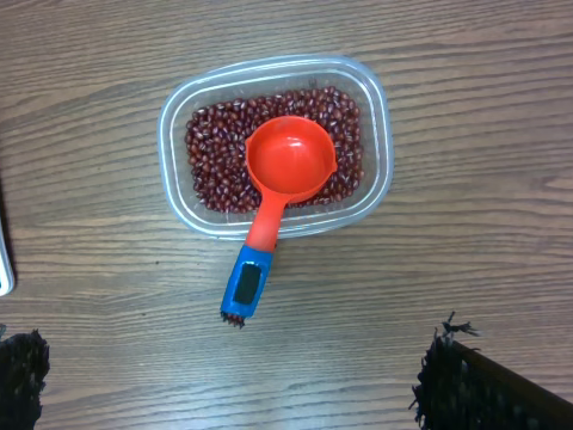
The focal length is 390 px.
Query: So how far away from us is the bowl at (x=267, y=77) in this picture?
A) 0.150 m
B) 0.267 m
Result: B
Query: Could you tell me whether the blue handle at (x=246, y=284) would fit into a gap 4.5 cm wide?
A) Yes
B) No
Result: A
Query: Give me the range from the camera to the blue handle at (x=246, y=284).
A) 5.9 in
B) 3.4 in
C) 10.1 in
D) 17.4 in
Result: C
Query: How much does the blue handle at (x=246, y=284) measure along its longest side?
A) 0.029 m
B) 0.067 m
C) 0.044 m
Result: C
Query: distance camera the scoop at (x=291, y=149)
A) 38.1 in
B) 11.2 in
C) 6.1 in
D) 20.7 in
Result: B
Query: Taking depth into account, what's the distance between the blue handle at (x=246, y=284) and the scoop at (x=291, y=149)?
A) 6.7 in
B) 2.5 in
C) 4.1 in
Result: C
